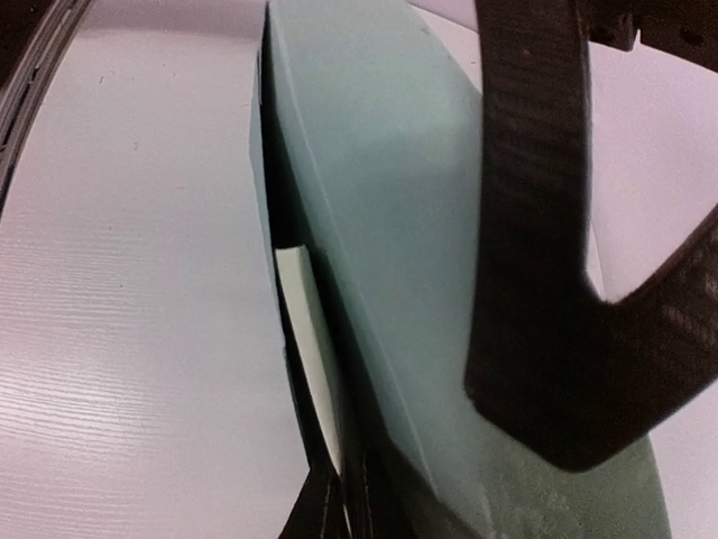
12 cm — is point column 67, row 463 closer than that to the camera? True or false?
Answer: False.
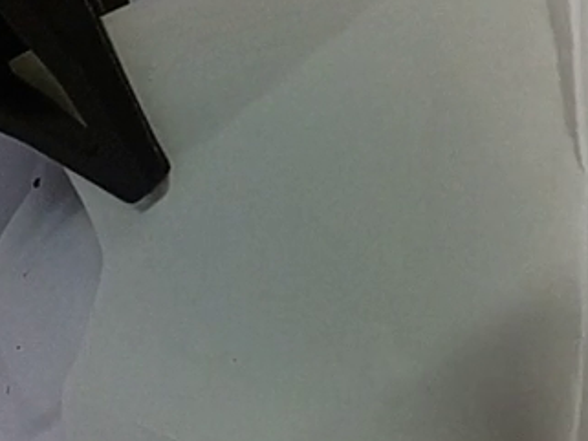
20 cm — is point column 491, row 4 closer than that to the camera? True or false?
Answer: True.
